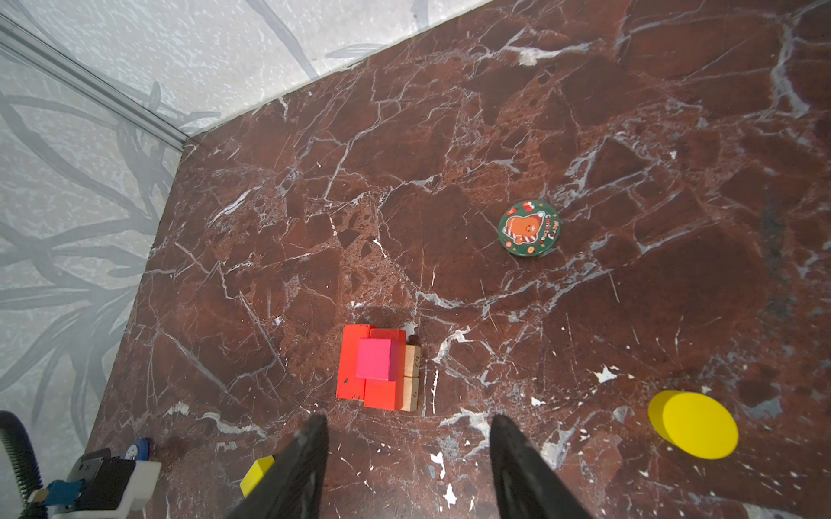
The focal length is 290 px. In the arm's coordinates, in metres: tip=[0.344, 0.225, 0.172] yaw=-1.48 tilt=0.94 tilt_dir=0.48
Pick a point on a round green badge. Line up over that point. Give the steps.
Round green badge: pixel (529, 224)
Going straight down, the gripper lands at: (496, 403)
Offset right in the picture ≈ 0.045 m
Offset up in the picture ≈ 0.131 m
Picture right, in the arm's axes = (cos(yaw), sin(yaw)) = (cos(-1.48), sin(-1.48)) = (0.091, -0.996)
Picture up, in the arm's axes = (-sin(yaw), cos(yaw)) = (0.996, 0.091)
Move = offset right × picture right + offset up × picture up = 0.045 × (0.091, -0.996) + 0.131 × (0.996, 0.091) = (0.135, -0.033) m
Goal = tip + move = (0.344, 0.225) + (0.135, -0.033) = (0.479, 0.192) m
Length of the move = √(0.135² + (-0.033)²) = 0.139 m
Lined up before the move (within 0.02 m)? 0.139 ≥ 0.02, so no
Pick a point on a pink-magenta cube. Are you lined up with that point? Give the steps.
Pink-magenta cube: pixel (376, 352)
Going straight down, the gripper lands at: (496, 403)
Offset right in the picture ≈ -0.082 m
Offset up in the picture ≈ 0.037 m
Picture right, in the arm's axes = (cos(yaw), sin(yaw)) = (cos(-1.48), sin(-1.48)) = (0.091, -0.996)
Picture up, in the arm's axes = (-sin(yaw), cos(yaw)) = (0.996, 0.091)
Move = offset right × picture right + offset up × picture up = -0.082 × (0.091, -0.996) + 0.037 × (0.996, 0.091) = (0.029, 0.085) m
Goal = tip + move = (0.344, 0.225) + (0.029, 0.085) = (0.373, 0.310) m
Length of the move = √(0.029² + 0.085²) = 0.090 m
Lined up (within 0.02 m)? 0.090 ≥ 0.02, so no
